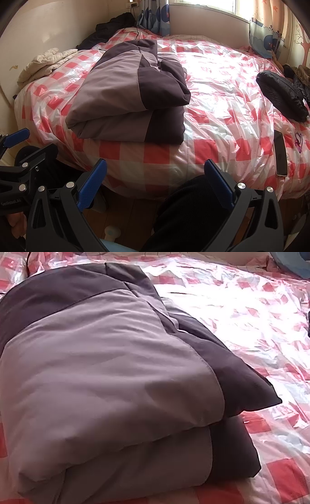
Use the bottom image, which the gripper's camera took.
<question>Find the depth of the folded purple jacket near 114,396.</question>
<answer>Its depth is about 213mm.</answer>
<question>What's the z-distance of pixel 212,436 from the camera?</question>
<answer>It's about 291mm away.</answer>
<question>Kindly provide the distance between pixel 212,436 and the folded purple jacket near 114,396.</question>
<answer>roughly 129mm</answer>
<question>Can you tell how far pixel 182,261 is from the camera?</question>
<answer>The depth is 1085mm.</answer>
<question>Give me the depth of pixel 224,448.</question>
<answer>290mm, roughly.</answer>
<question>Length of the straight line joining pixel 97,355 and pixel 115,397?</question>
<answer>roughly 52mm</answer>
